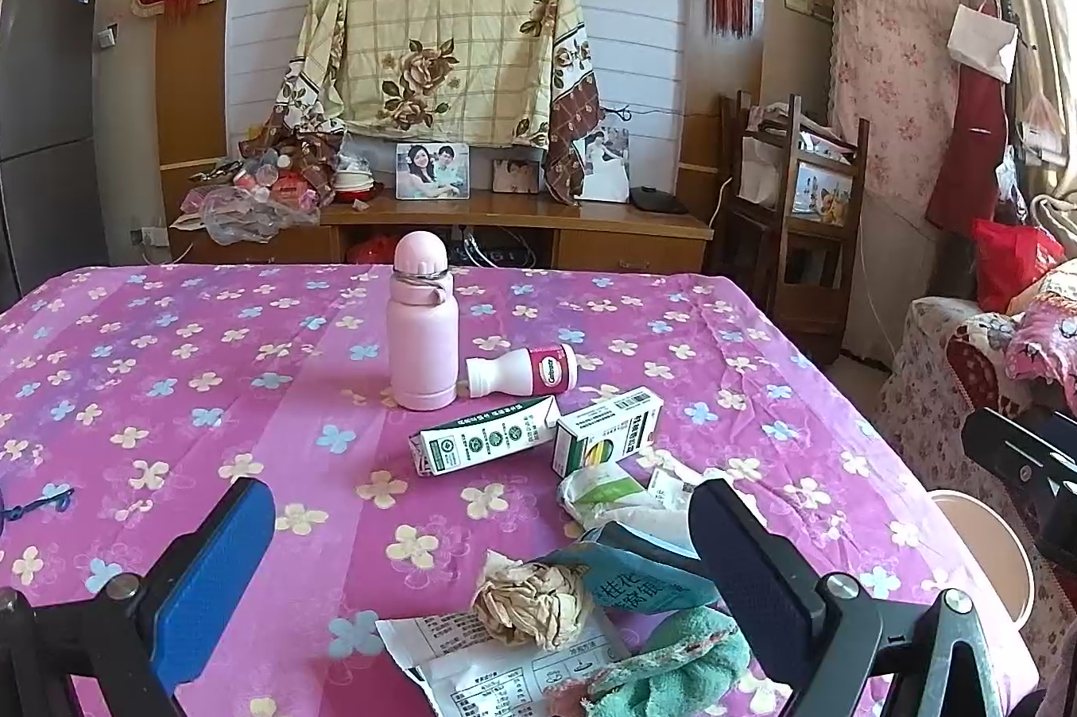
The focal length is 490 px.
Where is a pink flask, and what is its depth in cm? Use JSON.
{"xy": [420, 308], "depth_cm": 42.6}
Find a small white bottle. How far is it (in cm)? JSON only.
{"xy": [548, 368], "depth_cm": 47.5}
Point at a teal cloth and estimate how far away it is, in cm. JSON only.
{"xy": [688, 663], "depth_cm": 19.7}
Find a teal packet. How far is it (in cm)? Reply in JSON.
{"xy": [631, 569], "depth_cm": 21.7}
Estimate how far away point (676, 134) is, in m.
1.643
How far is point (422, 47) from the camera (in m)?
1.394
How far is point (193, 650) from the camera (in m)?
0.062
